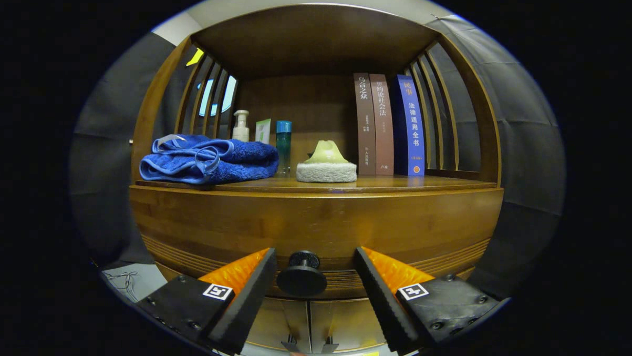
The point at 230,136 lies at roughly 46.5 centimeters from the camera.
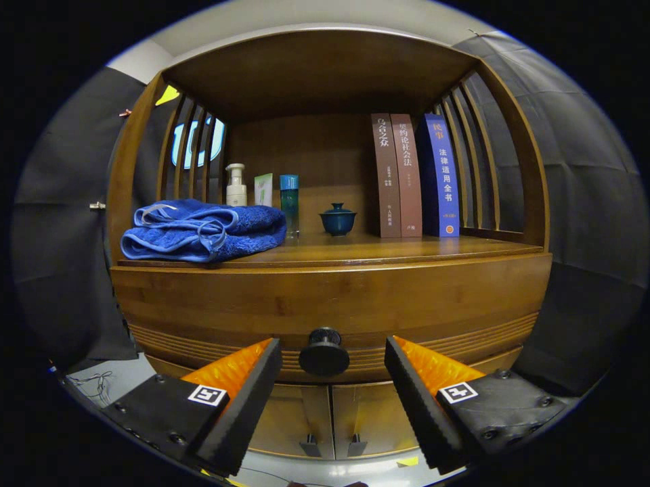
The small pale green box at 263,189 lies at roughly 42.7 centimeters from the camera.
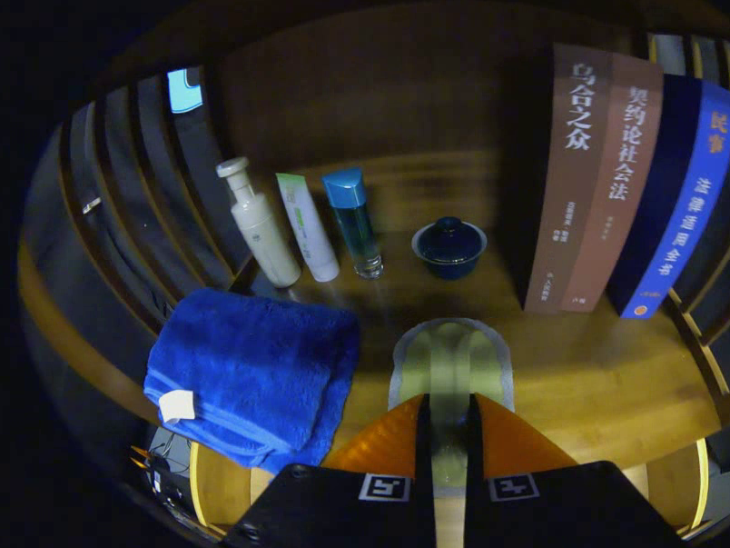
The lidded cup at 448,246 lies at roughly 27.6 centimeters from the camera.
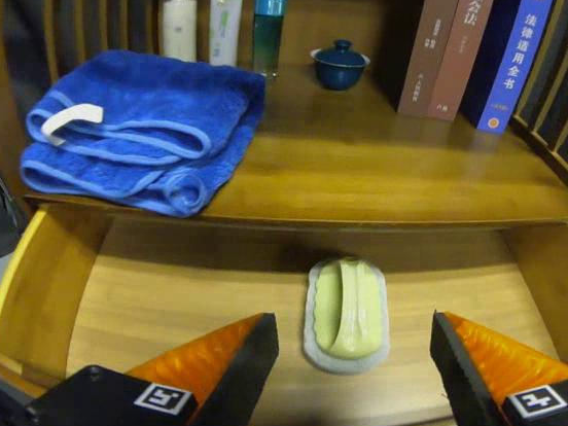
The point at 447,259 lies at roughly 34.6 centimeters from the camera.
